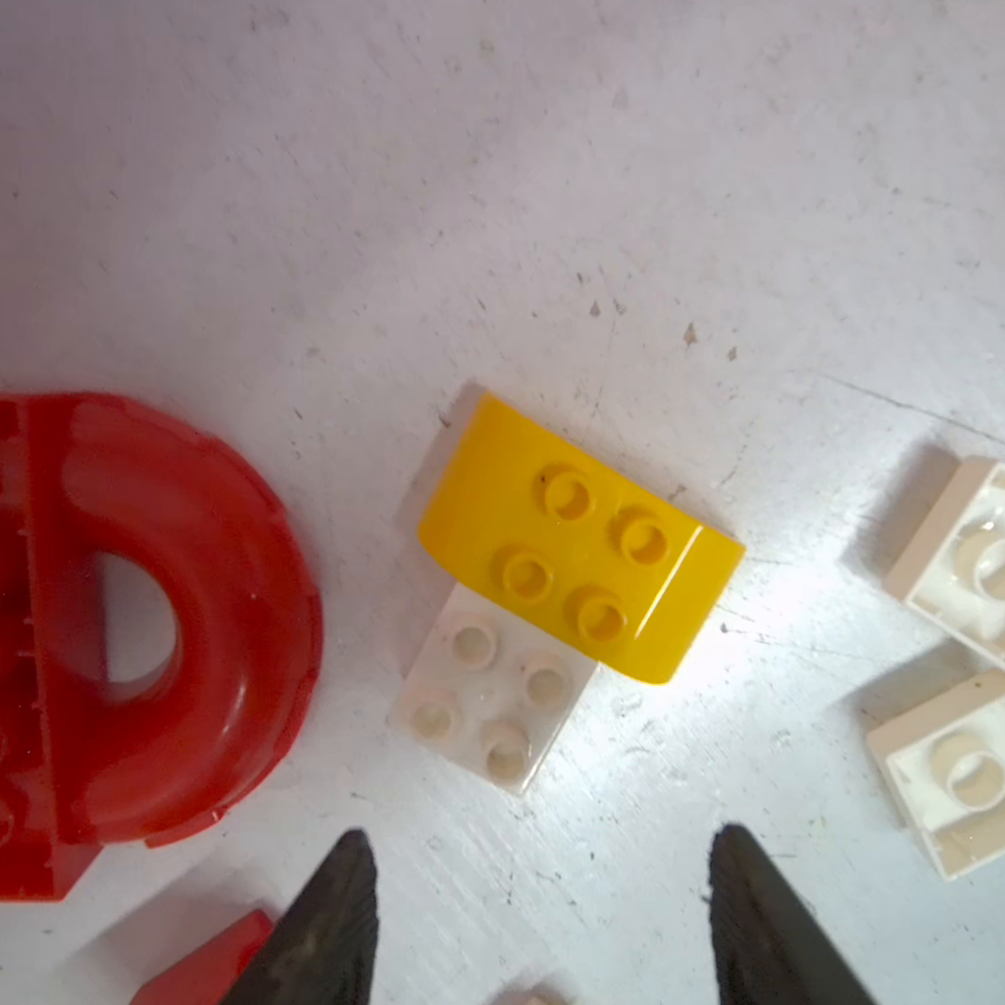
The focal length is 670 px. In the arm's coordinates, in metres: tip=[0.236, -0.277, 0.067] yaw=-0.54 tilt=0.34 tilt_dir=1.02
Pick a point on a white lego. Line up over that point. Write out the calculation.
White lego: at (1003, 562)
Spot straight below the gripper: (531, 709)
Offset right in the picture ≈ 0.093 m
Offset up in the picture ≈ 0.032 m
Picture right, in the arm's axes = (cos(yaw), sin(yaw)) = (cos(-0.54), sin(-0.54)) = (0.858, -0.514)
Picture up, in the arm's axes = (-sin(yaw), cos(yaw)) = (0.514, 0.858)
Move = offset right × picture right + offset up × picture up = 0.093 × (0.858, -0.514) + 0.032 × (0.514, 0.858) = (0.096, -0.020) m
Goal = tip + move = (0.236, -0.277) + (0.096, -0.020) = (0.332, -0.297) m
Length of the move = √(0.096² + (-0.020)²) = 0.098 m
Already lined up (within 0.02 m)? 0.098 ≥ 0.02, so no
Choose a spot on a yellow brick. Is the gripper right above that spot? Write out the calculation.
Yellow brick: at (544, 528)
Spot straight below the gripper: (531, 709)
Offset right in the picture ≈ 0.003 m
Offset up in the picture ≈ 0.040 m
Picture right, in the arm's axes = (cos(yaw), sin(yaw)) = (cos(-0.54), sin(-0.54)) = (0.858, -0.514)
Picture up, in the arm's axes = (-sin(yaw), cos(yaw)) = (0.514, 0.858)
Move = offset right × picture right + offset up × picture up = 0.003 × (0.858, -0.514) + 0.040 × (0.514, 0.858) = (0.023, 0.033) m
Goal = tip + move = (0.236, -0.277) + (0.023, 0.033) = (0.259, -0.244) m
Length of the move = √(0.023² + 0.033²) = 0.040 m
Lined up (within 0.02 m)? 0.040 ≥ 0.02, so no
